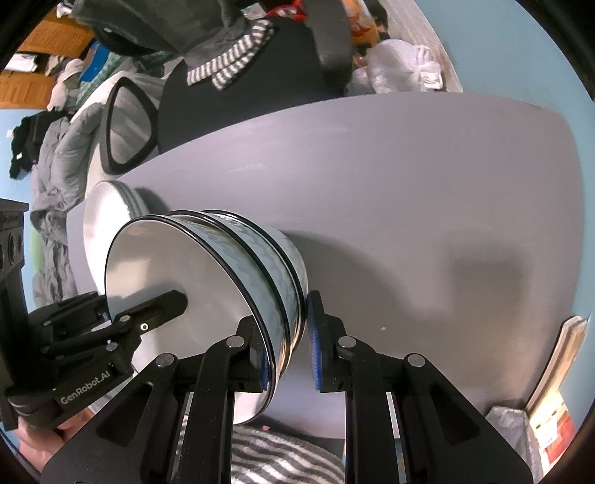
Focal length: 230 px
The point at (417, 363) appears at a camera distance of 6.2 centimetres.
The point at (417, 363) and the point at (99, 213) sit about 38.2 centimetres from each other.
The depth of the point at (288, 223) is 18.8 centimetres.
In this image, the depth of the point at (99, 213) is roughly 24.7 centimetres.
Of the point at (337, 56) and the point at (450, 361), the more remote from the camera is the point at (337, 56).
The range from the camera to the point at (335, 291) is 18.5 centimetres.
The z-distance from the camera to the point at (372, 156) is 15.7 centimetres.
